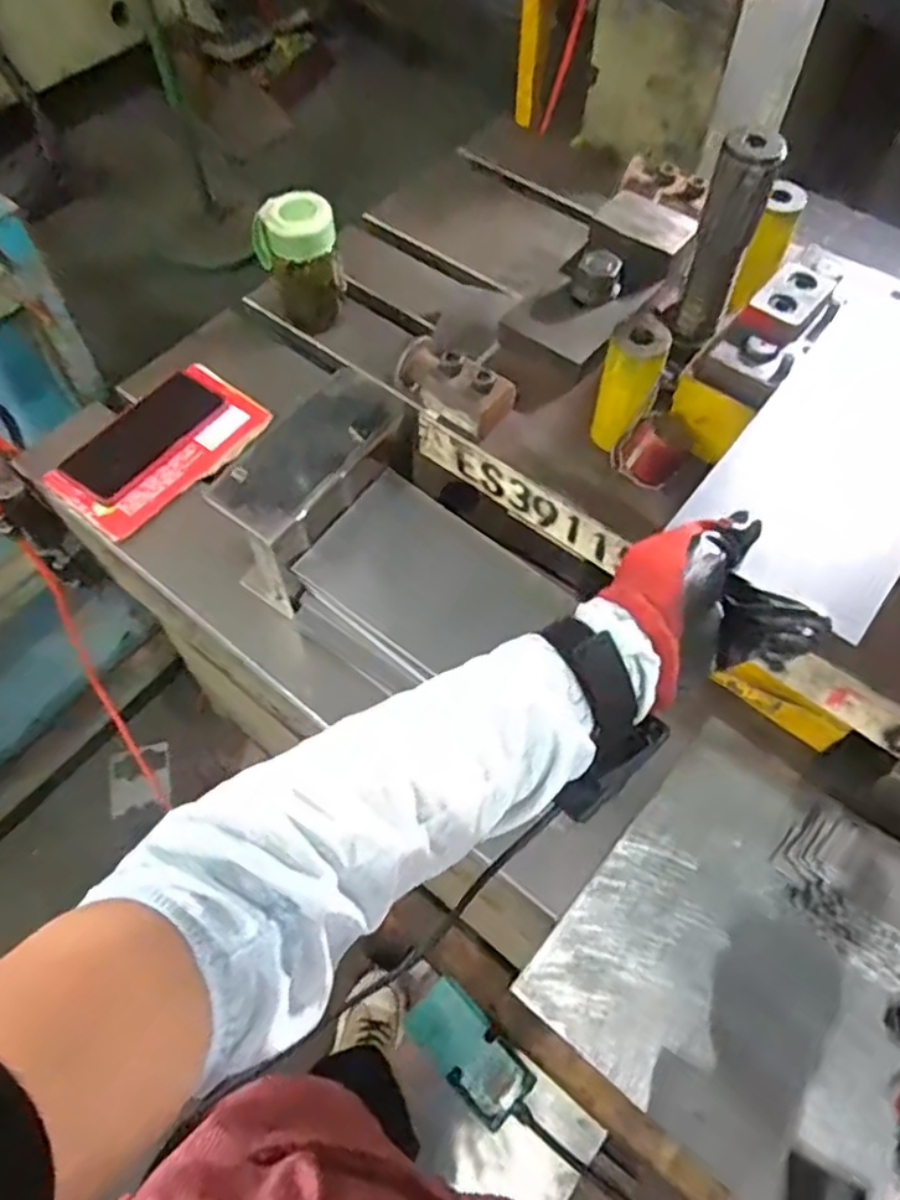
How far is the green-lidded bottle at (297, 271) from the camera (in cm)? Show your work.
Endpoints: (289, 191), (311, 335)
Real size ≈ 15.2 cm
Size in pixels = √((311 − 289)² + (335 − 191)²) = 146 px
Focal length ≈ 770 px
Depth = focal length × real size ÷ size in pixels = 770 × 15.2 ÷ 146 = 80.2 cm
